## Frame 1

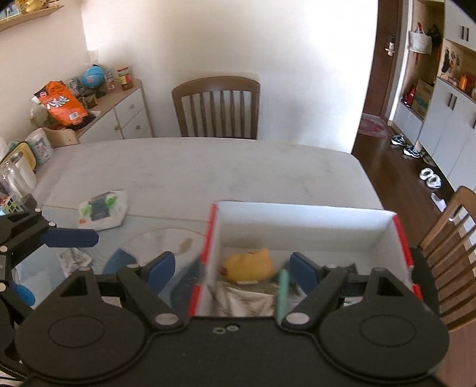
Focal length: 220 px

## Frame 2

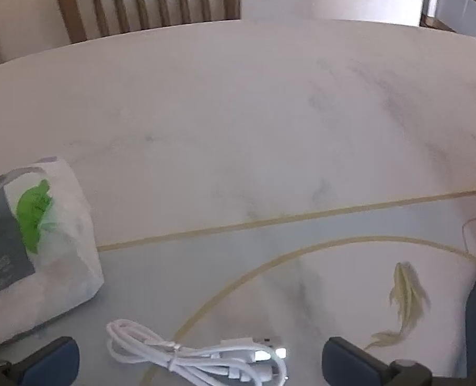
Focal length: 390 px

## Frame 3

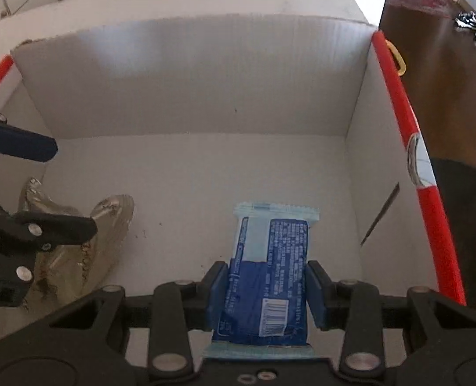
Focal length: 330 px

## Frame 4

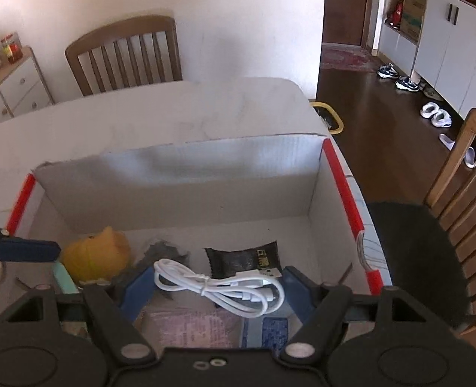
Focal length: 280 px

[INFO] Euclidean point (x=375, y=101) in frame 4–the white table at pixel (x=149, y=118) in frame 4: 1885 mm
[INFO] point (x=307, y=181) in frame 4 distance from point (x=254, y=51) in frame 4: 994 mm
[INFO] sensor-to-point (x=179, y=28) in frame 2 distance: 401 mm
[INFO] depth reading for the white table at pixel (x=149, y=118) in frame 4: 435 mm
